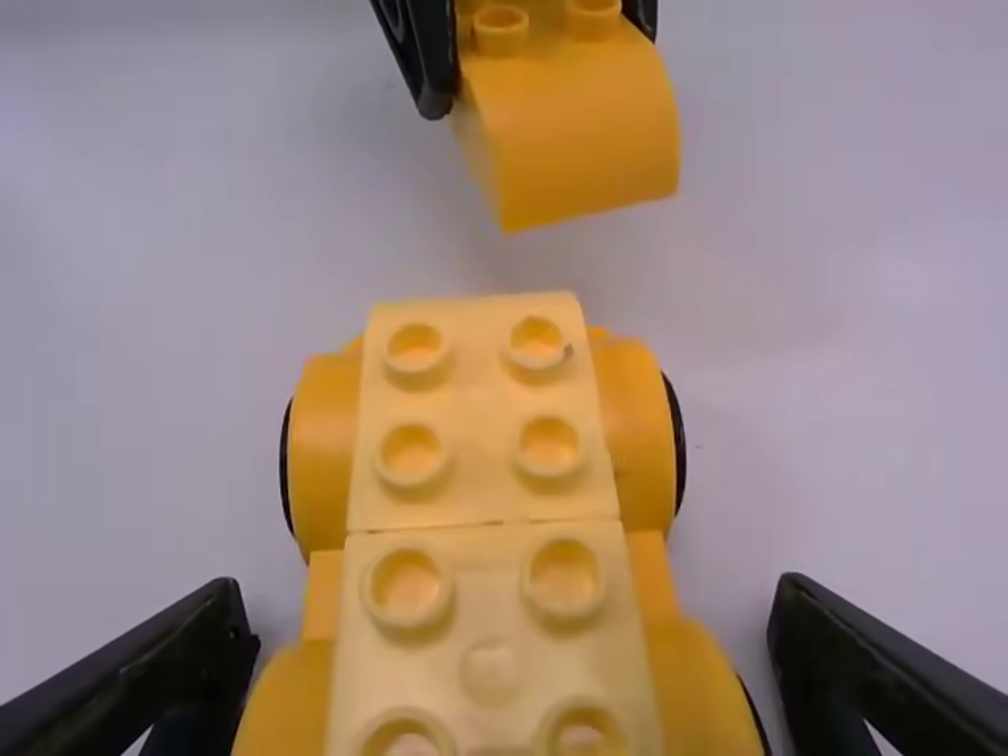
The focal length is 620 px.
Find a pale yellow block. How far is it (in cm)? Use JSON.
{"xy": [492, 638], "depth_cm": 6.2}
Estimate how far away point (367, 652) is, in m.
0.061
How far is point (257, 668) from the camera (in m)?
0.099
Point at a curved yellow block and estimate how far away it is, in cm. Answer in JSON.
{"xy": [564, 122], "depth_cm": 9.7}
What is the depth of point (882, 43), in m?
0.228
